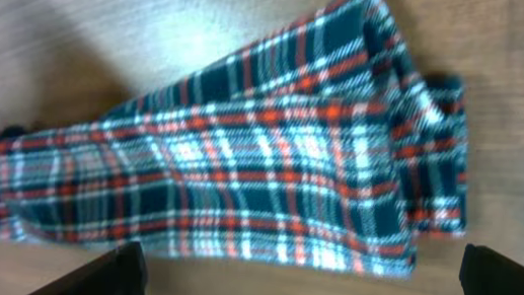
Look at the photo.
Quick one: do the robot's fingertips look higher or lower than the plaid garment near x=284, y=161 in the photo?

Lower.

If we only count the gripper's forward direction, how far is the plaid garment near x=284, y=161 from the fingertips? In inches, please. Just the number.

3.4

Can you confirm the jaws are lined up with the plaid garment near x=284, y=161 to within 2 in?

Yes.

